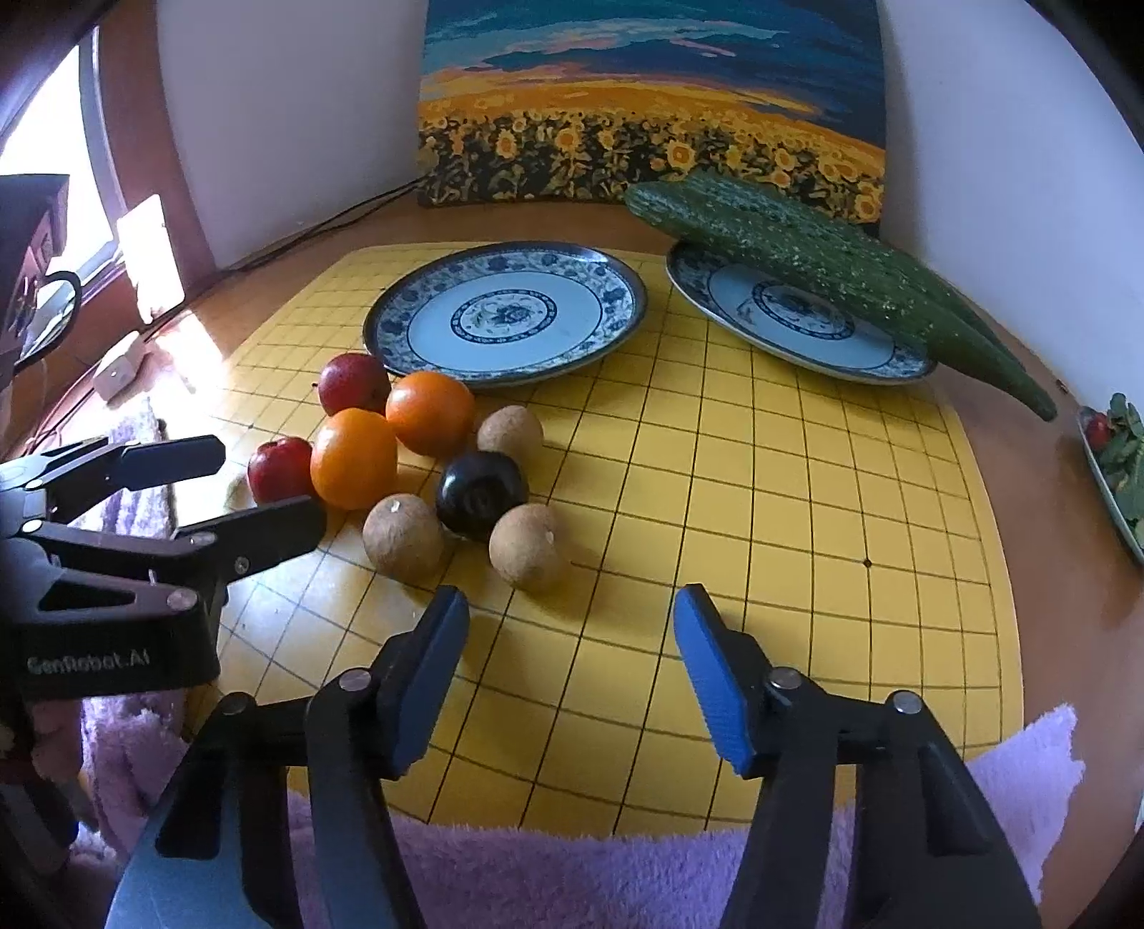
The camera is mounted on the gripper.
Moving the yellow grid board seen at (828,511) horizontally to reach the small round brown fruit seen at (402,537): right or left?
left
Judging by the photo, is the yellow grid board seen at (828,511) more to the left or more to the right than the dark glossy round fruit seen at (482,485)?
right
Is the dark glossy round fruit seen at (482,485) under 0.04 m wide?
yes
